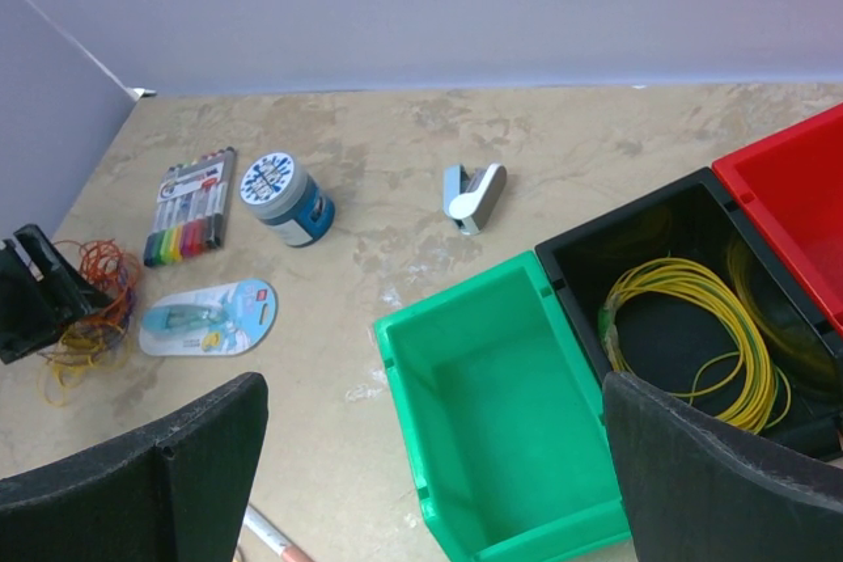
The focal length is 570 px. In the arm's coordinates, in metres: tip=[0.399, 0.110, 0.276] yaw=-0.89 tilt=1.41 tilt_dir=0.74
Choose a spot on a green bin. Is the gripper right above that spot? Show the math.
Green bin: pixel (496, 393)
Going straight down, the gripper lands at: (574, 520)
Error right in the image ~ -0.052 m
Error up in the image ~ 0.100 m
Image right, in the arm's axes = (cos(yaw), sin(yaw)) = (cos(-0.89), sin(-0.89)) = (0.629, -0.777)
Image up, in the arm's axes = (-sin(yaw), cos(yaw)) = (0.777, 0.629)
Move = error right * image right + error up * image up = -0.052 * (0.629, -0.777) + 0.100 * (0.777, 0.629) = (0.045, 0.103) m
Goal = tip + move = (0.399, 0.110) + (0.045, 0.103) = (0.444, 0.213) m
Length of the move = sqrt(0.045**2 + 0.103**2) = 0.112 m
Lined up (within 0.02 m)? 0.112 >= 0.02, so no
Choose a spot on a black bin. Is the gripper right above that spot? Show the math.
Black bin: pixel (685, 222)
Going straight down, the gripper lands at: (574, 520)
Error right in the image ~ 0.097 m
Error up in the image ~ 0.187 m
Image right, in the arm's axes = (cos(yaw), sin(yaw)) = (cos(-0.89), sin(-0.89)) = (0.629, -0.777)
Image up, in the arm's axes = (-sin(yaw), cos(yaw)) = (0.777, 0.629)
Move = error right * image right + error up * image up = 0.097 * (0.629, -0.777) + 0.187 * (0.777, 0.629) = (0.206, 0.042) m
Goal = tip + move = (0.399, 0.110) + (0.206, 0.042) = (0.605, 0.152) m
Length of the move = sqrt(0.206**2 + 0.042**2) = 0.210 m
Lined up (within 0.02 m)? 0.210 >= 0.02, so no
